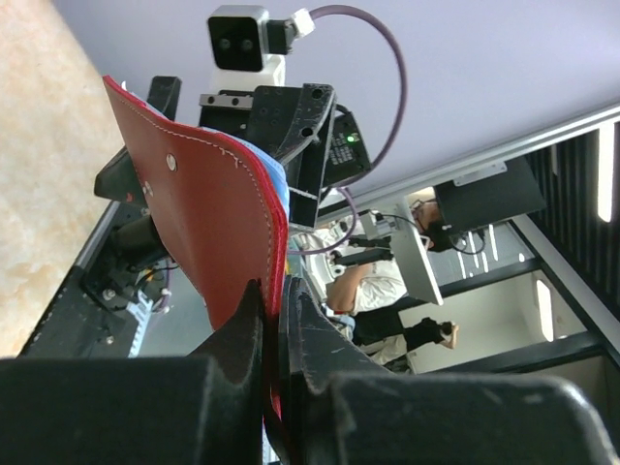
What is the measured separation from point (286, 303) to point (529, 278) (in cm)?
503.7

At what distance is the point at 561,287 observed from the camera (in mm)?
4316

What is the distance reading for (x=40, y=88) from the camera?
0.491 metres

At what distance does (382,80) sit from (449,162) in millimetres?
247

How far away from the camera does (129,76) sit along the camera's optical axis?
2.302 ft

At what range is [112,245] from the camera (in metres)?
0.512

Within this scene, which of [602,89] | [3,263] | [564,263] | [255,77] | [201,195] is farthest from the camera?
[564,263]

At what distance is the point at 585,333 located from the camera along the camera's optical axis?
164.00 inches

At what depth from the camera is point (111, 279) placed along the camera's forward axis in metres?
0.481

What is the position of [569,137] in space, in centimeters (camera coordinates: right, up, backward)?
(50.5, 18.7, -84.9)

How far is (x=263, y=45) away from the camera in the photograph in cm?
30.6

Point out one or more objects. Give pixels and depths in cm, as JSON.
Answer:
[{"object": "red cover", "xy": [201, 212], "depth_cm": 15.3}]

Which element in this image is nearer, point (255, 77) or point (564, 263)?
point (255, 77)

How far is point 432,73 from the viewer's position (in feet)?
2.476

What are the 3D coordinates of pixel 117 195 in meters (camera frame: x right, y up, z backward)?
(-0.120, 0.023, -0.253)

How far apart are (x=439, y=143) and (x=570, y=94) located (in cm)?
24.3

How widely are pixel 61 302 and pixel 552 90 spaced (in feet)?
2.849

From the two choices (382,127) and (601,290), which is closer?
(382,127)
